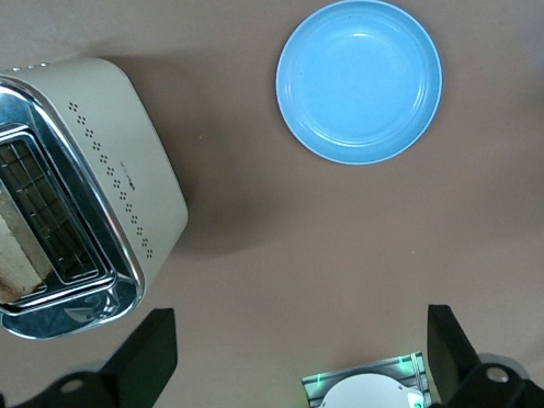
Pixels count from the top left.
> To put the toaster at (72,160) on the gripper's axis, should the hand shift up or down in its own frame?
up
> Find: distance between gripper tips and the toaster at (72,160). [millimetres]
approx. 291 millimetres
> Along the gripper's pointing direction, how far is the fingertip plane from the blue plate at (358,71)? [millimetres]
approx. 367 millimetres
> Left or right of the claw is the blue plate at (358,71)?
right
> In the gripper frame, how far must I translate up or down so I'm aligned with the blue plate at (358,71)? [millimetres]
up: 131 millimetres
